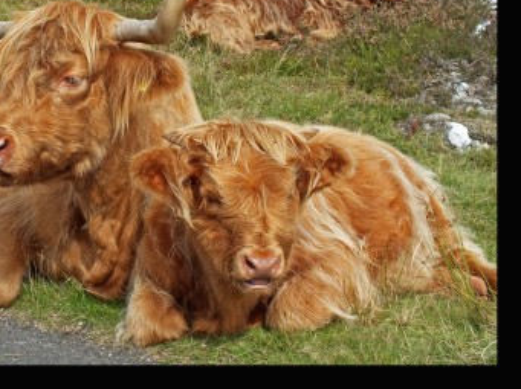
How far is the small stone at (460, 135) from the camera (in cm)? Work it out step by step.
Edges: (458, 122), (458, 149)
True size ≈ 21.9 cm
Size in pixels = 149 - 122 = 27 px
Focal length ≈ 1080 px
Depth = focal length × true size / size in pixels = 1080 × 21.9 / 27 = 876.0 cm
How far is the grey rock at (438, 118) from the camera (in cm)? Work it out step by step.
Edges: (421, 118), (451, 118)
True size ≈ 24.8 cm
Size in pixels = 451 - 421 = 30 px
Depth = focal length × true size / size in pixels = 1080 × 24.8 / 30 = 892.8 cm
